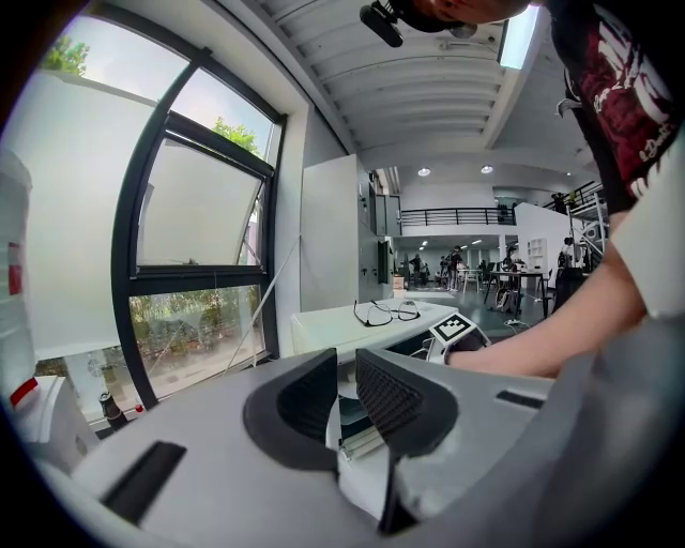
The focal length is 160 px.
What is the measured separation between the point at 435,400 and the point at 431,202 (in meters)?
6.816

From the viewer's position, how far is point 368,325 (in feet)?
1.066

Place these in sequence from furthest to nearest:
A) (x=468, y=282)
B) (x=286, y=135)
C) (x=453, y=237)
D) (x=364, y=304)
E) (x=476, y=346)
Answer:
(x=453, y=237) > (x=468, y=282) > (x=286, y=135) > (x=364, y=304) > (x=476, y=346)

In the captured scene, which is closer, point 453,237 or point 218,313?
point 218,313

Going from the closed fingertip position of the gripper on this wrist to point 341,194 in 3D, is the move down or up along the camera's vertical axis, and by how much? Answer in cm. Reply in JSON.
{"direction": "up", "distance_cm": 53.0}

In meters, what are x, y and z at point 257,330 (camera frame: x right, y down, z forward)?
(-0.724, 0.492, 1.187)

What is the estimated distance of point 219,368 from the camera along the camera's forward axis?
84.8 centimetres

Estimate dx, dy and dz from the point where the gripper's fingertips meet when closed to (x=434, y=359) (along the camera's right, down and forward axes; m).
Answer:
(0.139, 0.094, 0.119)

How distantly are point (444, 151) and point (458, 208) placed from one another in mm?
4487

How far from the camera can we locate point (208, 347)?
2.626 feet

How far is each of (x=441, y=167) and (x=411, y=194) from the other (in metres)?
1.560

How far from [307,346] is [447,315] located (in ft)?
1.181

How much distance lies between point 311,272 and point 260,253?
0.444 meters

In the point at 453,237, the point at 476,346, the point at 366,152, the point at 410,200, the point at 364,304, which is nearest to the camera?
the point at 476,346

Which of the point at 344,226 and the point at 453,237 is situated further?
the point at 453,237

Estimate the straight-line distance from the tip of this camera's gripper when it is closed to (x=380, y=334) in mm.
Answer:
196

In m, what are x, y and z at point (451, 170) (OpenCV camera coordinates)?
(3.973, -3.766, 4.875)

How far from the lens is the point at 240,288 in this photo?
3.407ft

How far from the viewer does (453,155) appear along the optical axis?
167.6cm

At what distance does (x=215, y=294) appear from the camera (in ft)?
2.810

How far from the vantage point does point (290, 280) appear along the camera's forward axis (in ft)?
3.637

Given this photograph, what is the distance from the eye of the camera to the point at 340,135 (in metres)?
1.615

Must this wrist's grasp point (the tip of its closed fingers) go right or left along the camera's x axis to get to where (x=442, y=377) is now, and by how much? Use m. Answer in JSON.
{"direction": "right", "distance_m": 0.029}

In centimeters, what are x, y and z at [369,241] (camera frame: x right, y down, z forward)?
(18.0, -21.7, 117.8)

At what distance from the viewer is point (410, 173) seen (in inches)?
220.69

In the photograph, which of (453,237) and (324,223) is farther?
(453,237)

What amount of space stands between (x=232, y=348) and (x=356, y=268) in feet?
3.513
